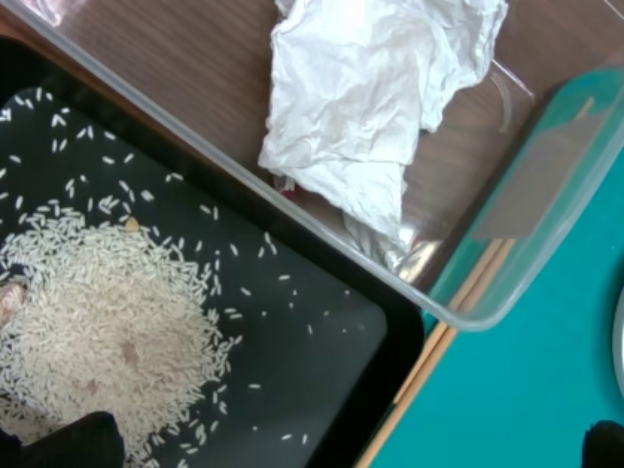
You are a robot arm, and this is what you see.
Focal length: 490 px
Input: From fingertips to the black tray at x=331, y=373, what's the distance, in cm?
Output: 19.8
Input: Relative to the hand, does the tissue at x=377, y=58 fall on the left or right?
Output: right
Input: If the gripper moves 39 cm in the direction it points, is it still short of the tissue at x=377, y=58, or not?
Output: no
